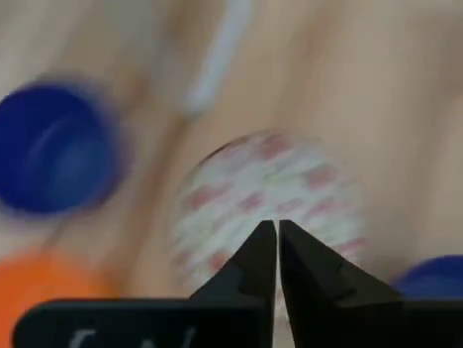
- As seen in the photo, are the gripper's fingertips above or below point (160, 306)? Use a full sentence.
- In the photo, the gripper's fingertips are above point (160, 306).
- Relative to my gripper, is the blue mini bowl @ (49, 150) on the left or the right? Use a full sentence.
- To line up with the blue mini bowl @ (49, 150), the gripper must shift left.
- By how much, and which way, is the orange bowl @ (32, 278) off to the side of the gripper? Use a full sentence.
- Laterally, the orange bowl @ (32, 278) lies away from the gripper tips by 189 millimetres left.
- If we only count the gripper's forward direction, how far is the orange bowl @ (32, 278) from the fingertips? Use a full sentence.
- Depth-wise, along the approach, the orange bowl @ (32, 278) lies in front of the fingers by 121 millimetres.
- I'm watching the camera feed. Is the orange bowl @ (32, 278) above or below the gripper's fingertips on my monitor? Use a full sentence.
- The orange bowl @ (32, 278) appears below the gripper's fingertips in the image.
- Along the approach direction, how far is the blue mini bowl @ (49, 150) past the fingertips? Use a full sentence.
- For the fingertips to be even with the blue mini bowl @ (49, 150), the arm must advance 190 millimetres.
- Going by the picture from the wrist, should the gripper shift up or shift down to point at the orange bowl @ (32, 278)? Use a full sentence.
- The gripper, to aim squarely at the orange bowl @ (32, 278), must move in the image down.
